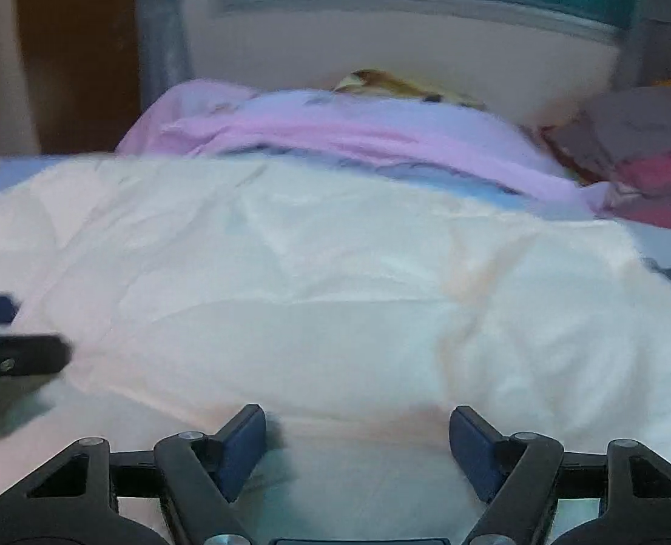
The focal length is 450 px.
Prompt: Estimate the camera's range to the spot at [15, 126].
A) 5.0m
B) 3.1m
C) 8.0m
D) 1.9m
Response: D

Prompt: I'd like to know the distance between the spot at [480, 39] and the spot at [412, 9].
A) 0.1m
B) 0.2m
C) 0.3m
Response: C

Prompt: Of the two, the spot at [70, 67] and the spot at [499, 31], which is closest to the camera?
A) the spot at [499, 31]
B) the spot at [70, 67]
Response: A

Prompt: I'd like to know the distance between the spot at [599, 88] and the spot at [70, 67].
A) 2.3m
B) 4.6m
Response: A

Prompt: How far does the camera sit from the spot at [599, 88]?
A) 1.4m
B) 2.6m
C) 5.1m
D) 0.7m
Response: A

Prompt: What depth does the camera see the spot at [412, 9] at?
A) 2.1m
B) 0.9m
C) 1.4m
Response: C

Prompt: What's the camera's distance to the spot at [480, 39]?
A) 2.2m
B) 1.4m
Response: B

